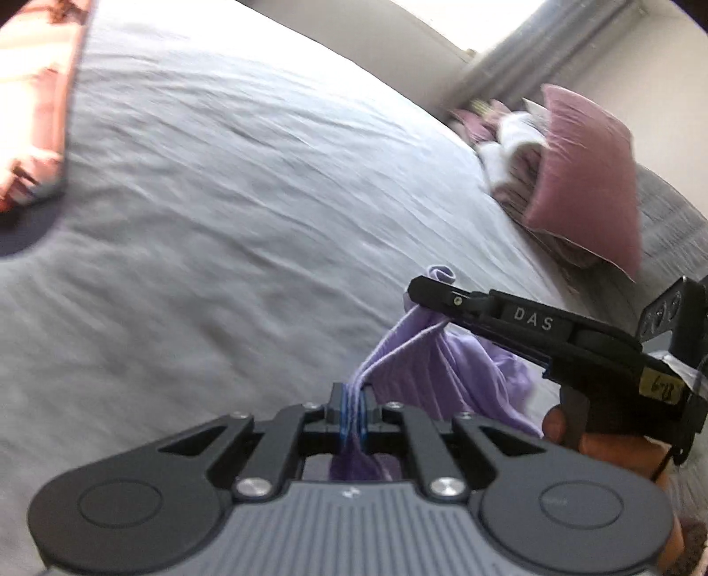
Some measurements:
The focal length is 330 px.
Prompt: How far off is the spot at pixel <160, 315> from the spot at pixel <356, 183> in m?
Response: 0.316

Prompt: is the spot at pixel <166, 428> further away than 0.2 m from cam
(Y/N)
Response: N

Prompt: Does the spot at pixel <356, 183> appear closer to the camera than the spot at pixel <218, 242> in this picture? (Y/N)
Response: N

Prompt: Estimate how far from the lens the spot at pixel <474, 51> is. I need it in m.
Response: 1.728

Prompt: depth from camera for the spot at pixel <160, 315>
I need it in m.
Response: 0.170

